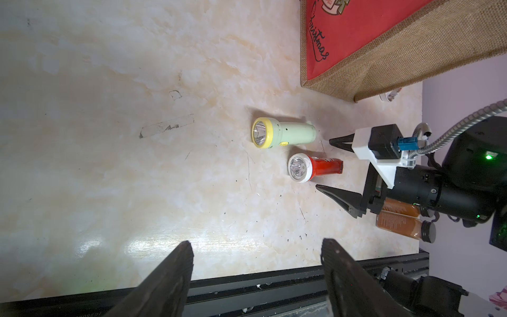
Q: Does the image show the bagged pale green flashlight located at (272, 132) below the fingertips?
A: No.
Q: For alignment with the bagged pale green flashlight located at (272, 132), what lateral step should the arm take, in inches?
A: Right by 0.9 in.
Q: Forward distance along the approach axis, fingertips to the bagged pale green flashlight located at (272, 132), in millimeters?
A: 178 mm.
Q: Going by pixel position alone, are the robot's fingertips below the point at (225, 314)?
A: No.
